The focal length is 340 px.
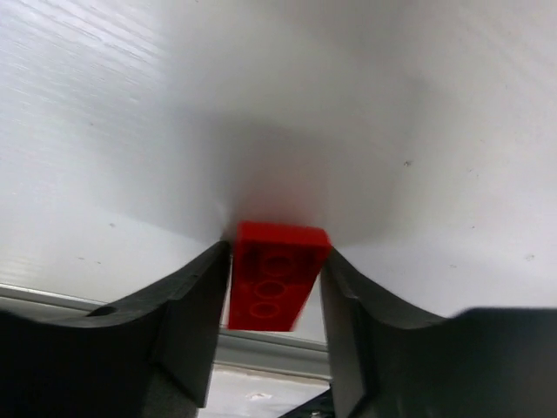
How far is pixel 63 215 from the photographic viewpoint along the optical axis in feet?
0.426

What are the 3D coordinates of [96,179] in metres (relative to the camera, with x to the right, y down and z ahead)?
(-0.067, -0.009, 0.119)

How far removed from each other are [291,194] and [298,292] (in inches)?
1.63

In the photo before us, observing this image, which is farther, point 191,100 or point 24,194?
point 24,194

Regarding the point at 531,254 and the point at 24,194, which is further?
the point at 531,254

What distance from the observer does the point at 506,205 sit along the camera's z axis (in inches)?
5.61

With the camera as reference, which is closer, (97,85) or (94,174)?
(97,85)

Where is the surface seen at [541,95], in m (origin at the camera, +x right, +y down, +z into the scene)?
(0.082, -0.035, 0.108)

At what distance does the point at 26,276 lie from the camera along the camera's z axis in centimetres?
15.5

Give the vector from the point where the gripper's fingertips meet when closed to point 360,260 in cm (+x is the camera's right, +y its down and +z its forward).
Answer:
(4.1, 0.7, 1.3)

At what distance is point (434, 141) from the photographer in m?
0.117

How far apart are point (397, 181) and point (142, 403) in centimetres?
10.6

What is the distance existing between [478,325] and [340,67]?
8.2 cm

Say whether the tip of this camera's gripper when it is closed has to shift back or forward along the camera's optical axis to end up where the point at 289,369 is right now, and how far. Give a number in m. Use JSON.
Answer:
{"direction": "forward", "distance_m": 0.092}

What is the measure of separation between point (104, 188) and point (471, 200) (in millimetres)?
142

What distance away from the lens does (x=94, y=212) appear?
130 millimetres

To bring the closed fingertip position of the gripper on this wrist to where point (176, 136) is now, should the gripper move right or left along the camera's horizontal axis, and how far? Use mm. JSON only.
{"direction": "left", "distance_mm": 29}

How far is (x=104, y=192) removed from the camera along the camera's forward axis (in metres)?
0.123

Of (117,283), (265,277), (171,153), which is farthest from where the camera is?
(117,283)

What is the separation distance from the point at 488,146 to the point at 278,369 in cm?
19.6

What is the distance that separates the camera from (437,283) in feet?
0.594

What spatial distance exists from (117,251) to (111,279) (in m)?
0.022

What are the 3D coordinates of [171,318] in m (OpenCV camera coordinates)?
(-0.027, 0.026, 0.079)

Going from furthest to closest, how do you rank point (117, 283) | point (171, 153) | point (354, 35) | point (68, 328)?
point (117, 283) > point (171, 153) > point (354, 35) > point (68, 328)

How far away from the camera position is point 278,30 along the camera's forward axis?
0.089 metres

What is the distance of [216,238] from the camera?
144 millimetres

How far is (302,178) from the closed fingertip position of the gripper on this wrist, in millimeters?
40
